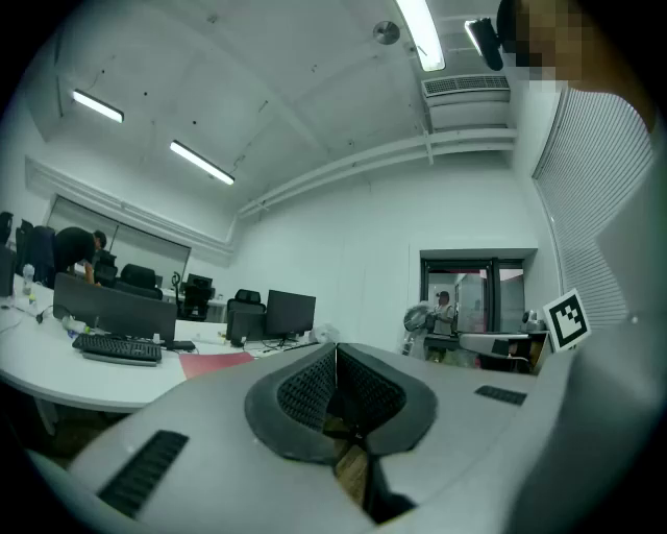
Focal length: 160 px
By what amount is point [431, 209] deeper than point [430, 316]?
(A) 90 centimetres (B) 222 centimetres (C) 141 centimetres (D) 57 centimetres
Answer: D
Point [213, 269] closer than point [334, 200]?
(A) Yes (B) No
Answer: B
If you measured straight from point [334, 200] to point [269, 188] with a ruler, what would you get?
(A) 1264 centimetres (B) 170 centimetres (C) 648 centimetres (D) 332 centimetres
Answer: B
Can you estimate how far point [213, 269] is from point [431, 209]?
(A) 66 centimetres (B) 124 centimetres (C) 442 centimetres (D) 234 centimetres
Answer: C
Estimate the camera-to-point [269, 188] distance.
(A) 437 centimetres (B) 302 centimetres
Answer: B
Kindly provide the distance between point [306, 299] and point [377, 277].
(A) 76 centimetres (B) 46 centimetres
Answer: A
